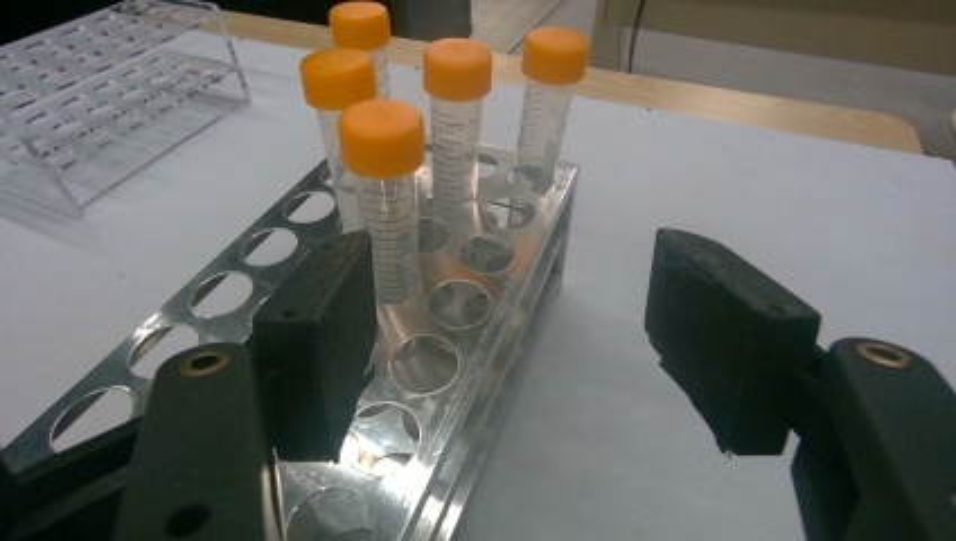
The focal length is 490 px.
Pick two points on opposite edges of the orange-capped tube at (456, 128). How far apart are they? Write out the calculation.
True span ≈ 5.8 cm
Opposite edges: (456, 39), (456, 213)
Apparent span = 213 − 39 = 174 px
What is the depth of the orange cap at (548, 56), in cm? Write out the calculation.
True span ≈ 2.0 cm
Opposite edges: (524, 56), (587, 56)
Apparent span = 587 − 524 = 63 px
Depth = focal length × true span ÷ apparent span = 490 × 2.0 ÷ 63 = 15.6 cm
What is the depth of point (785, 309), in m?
0.07
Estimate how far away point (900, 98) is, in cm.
177.8
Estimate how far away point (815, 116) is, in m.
0.41
